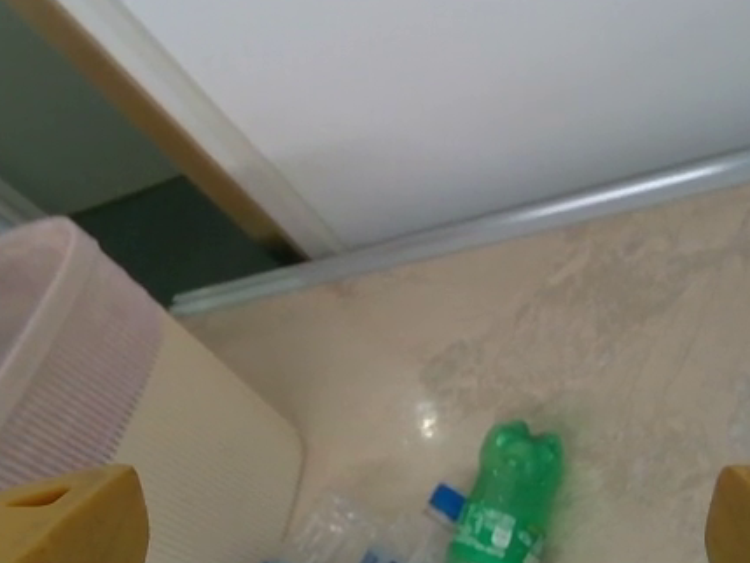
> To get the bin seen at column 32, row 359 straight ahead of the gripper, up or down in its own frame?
Go down.
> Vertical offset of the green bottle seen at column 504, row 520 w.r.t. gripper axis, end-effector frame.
Looks like 11.5 inches down.
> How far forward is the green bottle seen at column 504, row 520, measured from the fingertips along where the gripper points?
Roughly 10.2 inches ahead of the tips.
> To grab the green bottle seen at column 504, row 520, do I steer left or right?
Confirmed: right.
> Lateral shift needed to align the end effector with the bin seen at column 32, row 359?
Probably 9.7 inches left.
